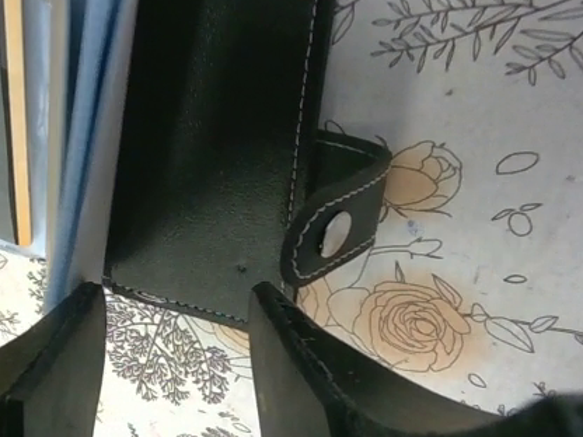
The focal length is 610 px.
Input: The point at (464, 46) and the point at (52, 380): which is further from the camera?
Output: The point at (464, 46).
Input: The point at (159, 385) and the point at (569, 3): which of them is farther from the lens?
Output: The point at (159, 385).
Input: What depth does the camera see the point at (348, 66) at (cm)?
Output: 14.3 cm.
Input: For this image, is the point at (432, 236) less than 40 cm away from the camera?
Output: Yes.
Input: So how far away from us is the point at (509, 315) in this picture (cm)?
Output: 15.3 cm.
Input: Compute the norm of the vector from the point at (159, 385) to the point at (348, 66). Report lengths in cm.
Output: 12.4 cm.
